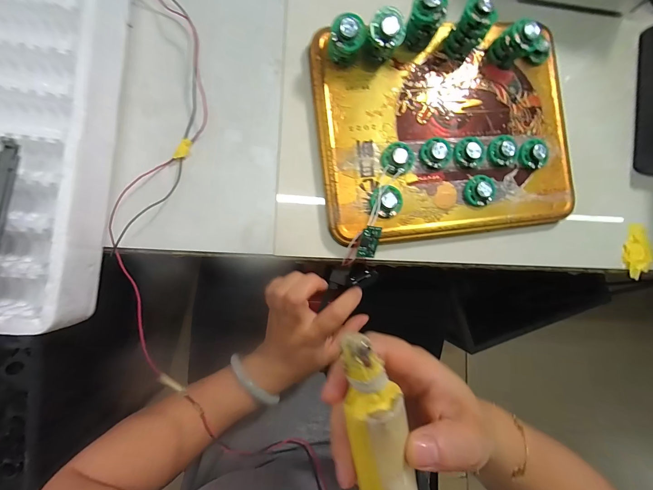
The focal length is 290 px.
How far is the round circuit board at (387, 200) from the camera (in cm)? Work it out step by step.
Opposite edges: (368, 202), (403, 202)
Physical span ≈ 2.9 cm
Span in the image = 403 − 368 = 35 px
Distance = focal length × physical span / span in the image = 290 × 2.9 / 35 = 24.0 cm
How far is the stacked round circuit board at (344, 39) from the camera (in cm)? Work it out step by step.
Opposite edges: (351, 13), (342, 67)
Physical span ≈ 4.5 cm
Span in the image = √((351 − 342)² + (67 − 13)²) = 55 px
Distance = focal length × physical span / span in the image = 290 × 4.5 / 55 = 23.7 cm
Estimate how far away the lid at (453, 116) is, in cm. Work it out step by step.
Opposite edges: (318, 135), (566, 135)
Physical span ≈ 23.1 cm
Span in the image = 566 − 318 = 248 px
Distance = focal length × physical span / span in the image = 290 × 23.1 / 248 = 27.0 cm
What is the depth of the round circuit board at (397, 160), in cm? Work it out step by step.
Opposite edges: (380, 158), (414, 158)
Physical span ≈ 3.0 cm
Span in the image = 414 − 380 = 34 px
Distance = focal length × physical span / span in the image = 290 × 3.0 / 34 = 25.6 cm
